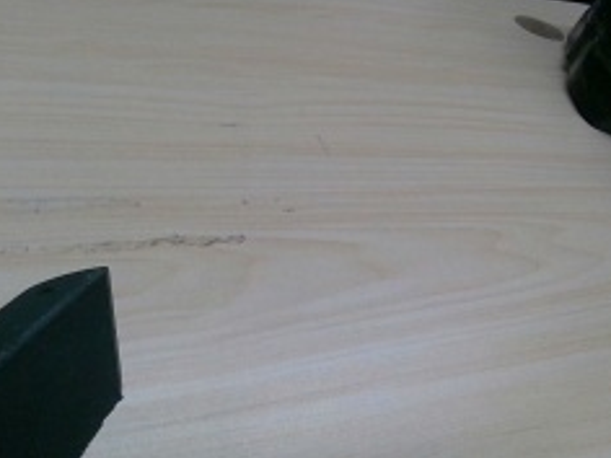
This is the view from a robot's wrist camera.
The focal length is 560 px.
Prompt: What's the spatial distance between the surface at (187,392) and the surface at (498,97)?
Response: 30.3 cm.

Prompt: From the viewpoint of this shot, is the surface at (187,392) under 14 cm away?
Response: No.

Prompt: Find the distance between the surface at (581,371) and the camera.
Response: 21.5 cm.

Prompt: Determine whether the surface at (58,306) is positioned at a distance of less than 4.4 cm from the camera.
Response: No.

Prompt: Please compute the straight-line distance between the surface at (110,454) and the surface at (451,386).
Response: 11.5 cm.

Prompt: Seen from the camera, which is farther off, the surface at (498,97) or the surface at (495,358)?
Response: The surface at (498,97).

